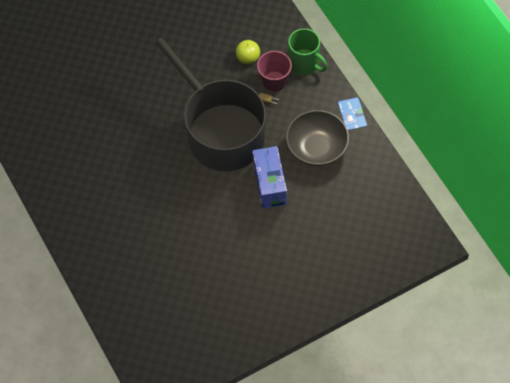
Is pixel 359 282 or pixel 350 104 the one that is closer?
pixel 359 282

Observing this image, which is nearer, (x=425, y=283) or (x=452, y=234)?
(x=452, y=234)

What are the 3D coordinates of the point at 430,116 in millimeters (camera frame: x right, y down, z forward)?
(518, -220, 4235)

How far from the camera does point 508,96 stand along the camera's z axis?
3666 millimetres

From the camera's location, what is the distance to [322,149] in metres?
3.614

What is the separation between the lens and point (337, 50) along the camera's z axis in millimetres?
4622

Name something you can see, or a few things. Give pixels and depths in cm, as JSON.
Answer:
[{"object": "box", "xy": [269, 177], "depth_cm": 350.1}, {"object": "pot", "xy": [221, 120], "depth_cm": 365.9}]

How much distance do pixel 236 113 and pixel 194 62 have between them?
193 mm

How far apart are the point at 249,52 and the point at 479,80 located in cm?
61.8

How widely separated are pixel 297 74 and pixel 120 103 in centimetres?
46.3

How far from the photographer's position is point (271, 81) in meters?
3.640

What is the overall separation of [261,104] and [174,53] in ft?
0.840

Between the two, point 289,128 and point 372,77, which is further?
point 372,77

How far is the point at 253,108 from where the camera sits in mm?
3635

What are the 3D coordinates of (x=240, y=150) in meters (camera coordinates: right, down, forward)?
(-0.036, -0.100, 3.509)

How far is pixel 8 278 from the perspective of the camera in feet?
13.993

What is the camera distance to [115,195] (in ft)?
11.701

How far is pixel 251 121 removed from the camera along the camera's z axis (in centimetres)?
365.5
